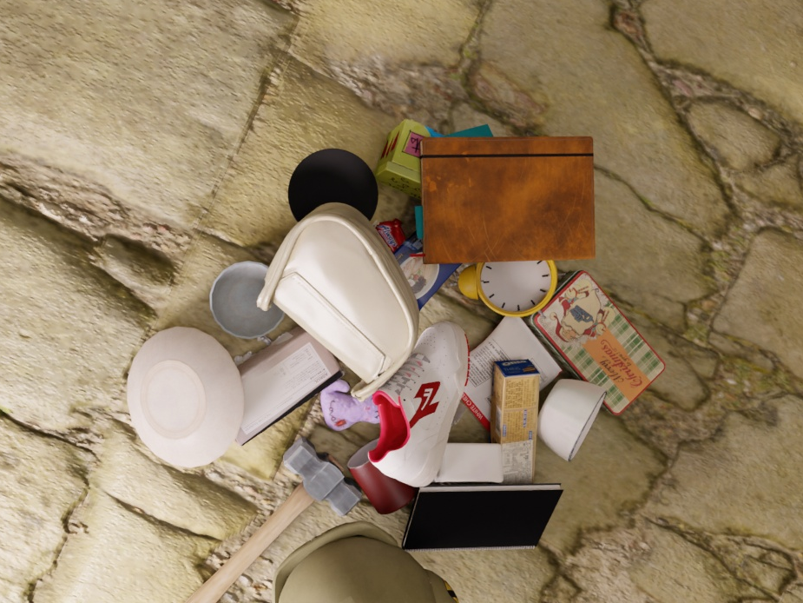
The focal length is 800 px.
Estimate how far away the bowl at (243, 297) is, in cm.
110.5
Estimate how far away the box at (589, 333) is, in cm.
118.3
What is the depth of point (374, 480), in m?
1.10
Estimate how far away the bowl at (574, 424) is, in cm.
114.1
